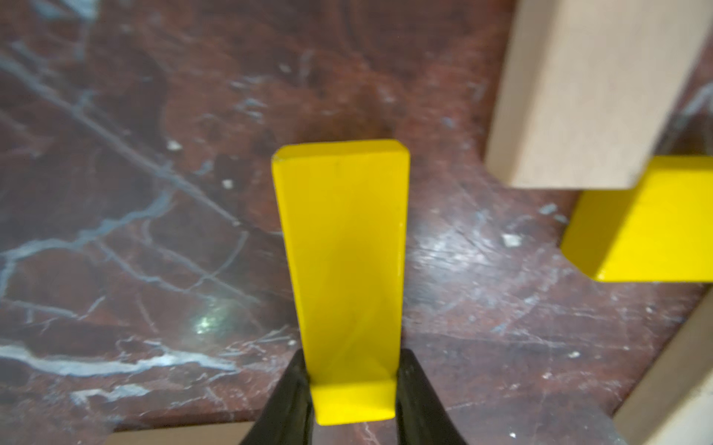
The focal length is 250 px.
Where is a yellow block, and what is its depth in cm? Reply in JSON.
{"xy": [340, 183], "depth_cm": 5.4}
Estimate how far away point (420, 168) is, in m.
0.07
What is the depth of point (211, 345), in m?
0.10
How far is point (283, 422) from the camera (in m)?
0.06
